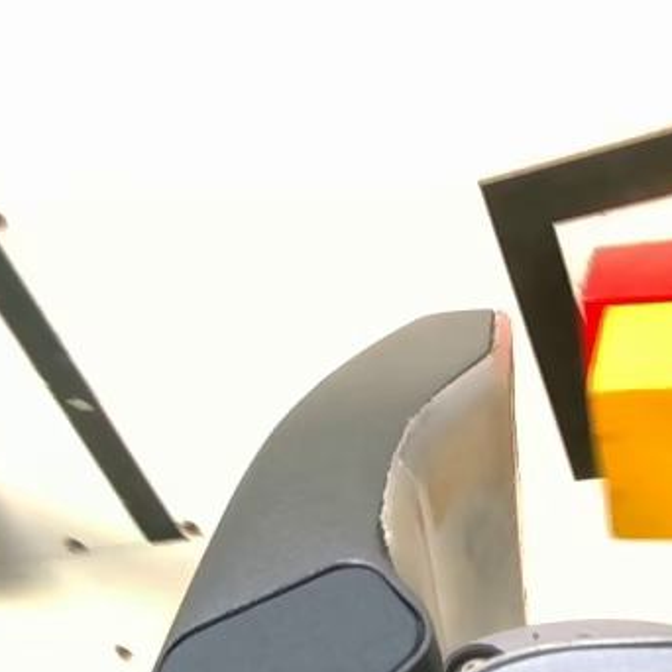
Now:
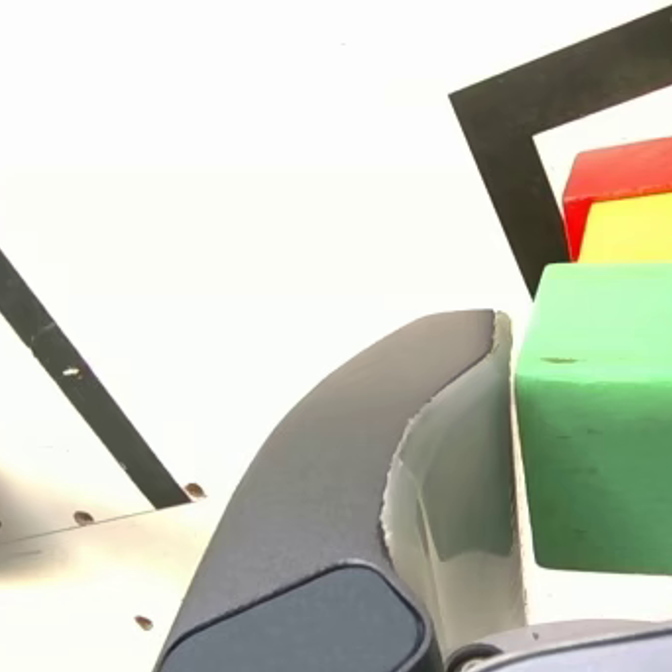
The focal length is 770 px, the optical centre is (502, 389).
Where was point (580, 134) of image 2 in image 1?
[599, 228]
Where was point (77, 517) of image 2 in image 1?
[69, 544]
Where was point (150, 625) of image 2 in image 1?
[129, 656]
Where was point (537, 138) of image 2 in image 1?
[558, 227]
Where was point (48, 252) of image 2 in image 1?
[70, 290]
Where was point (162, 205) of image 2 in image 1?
[188, 256]
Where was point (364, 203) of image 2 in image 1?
[385, 272]
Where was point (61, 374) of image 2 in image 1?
[69, 404]
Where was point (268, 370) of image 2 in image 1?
[275, 420]
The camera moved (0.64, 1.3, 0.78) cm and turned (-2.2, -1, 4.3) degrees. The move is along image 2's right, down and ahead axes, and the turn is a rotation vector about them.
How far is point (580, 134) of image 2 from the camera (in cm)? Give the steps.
In image 1: (599, 228)
Lens distortion: small
Without the rotation = (599, 228) rotated by (2.2, 1, -4.3) degrees = (600, 189)
Shift in y = 189 − 134 = 55 px
Pixels from centre = 189 − 389 = -200 px
Depth = (focal length × move down − pixels from centre × move ahead) ÷ shift = (770 × 1.3 − (-200) × 0.78) ÷ 55 = (1001 − (-156)) ÷ 55 = 1157 ÷ 55 = 21.0 cm
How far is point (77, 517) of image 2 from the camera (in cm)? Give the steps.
In image 1: (69, 544)
Lens distortion: small
Without the rotation = (69, 544) rotated by (2.2, 1, -4.3) degrees = (101, 543)
Shift in y = 543 − 517 = 26 px
Pixels from centre = 543 − 389 = 154 px
Depth = (focal length × move down − pixels from centre × move ahead) ÷ shift = (770 × 1.3 − 154 × 0.78) ÷ 26 = (1001 − 120.12) ÷ 26 = 880.88 ÷ 26 = 33.9 cm
